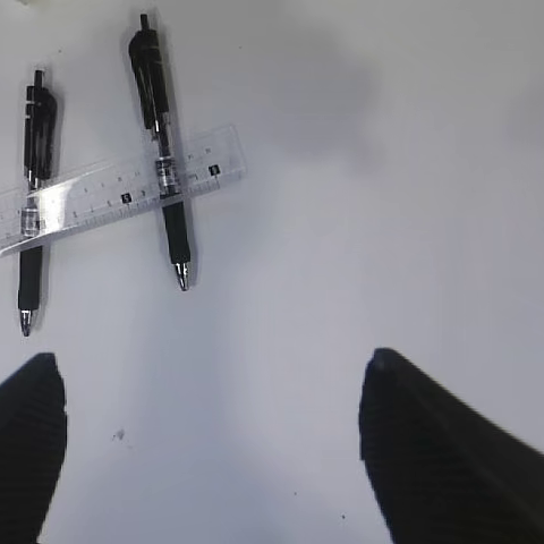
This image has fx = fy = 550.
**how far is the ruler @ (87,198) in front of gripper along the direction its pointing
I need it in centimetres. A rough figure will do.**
19

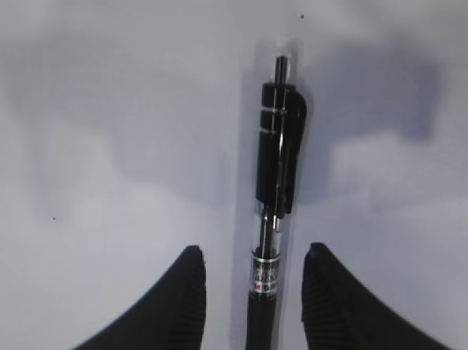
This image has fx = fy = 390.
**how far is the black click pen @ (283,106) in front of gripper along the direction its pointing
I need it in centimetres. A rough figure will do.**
3

